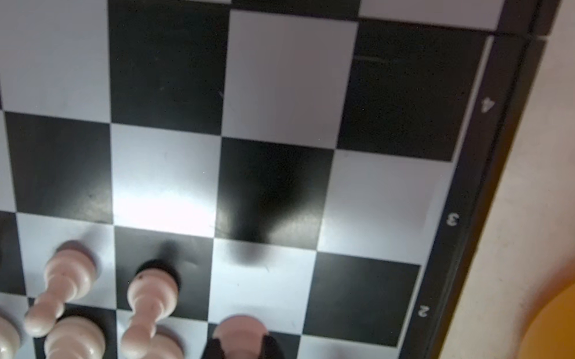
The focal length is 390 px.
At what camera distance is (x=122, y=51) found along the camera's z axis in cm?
9.6

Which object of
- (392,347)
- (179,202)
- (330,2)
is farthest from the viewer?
(392,347)

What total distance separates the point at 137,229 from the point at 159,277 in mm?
16

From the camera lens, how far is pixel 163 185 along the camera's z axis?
11.2 cm

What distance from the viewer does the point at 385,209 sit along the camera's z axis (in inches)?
4.66

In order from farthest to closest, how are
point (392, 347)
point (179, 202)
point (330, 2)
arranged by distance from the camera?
point (392, 347), point (179, 202), point (330, 2)

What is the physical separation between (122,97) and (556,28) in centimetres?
12.1

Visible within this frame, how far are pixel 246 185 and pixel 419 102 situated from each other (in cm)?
5.1

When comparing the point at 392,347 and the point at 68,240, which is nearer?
the point at 68,240

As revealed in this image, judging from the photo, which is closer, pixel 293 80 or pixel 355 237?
pixel 293 80

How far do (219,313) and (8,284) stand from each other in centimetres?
7.3

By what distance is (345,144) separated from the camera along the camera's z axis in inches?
4.31

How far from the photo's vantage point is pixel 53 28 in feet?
0.303

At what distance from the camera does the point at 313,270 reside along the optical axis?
0.126 meters

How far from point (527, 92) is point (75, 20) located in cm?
11.8

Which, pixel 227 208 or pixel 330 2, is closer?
pixel 330 2

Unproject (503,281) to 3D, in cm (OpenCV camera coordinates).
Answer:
(7.3, 3.2, 15.0)

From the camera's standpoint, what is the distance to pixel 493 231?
0.141 metres

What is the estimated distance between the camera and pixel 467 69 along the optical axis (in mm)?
102

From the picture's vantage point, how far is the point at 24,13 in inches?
3.56

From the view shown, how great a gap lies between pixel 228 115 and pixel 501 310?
120 millimetres

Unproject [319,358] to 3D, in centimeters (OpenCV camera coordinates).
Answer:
(0.9, 5.6, 14.2)

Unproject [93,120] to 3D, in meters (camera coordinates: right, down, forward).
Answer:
(-0.055, -0.016, 0.103)
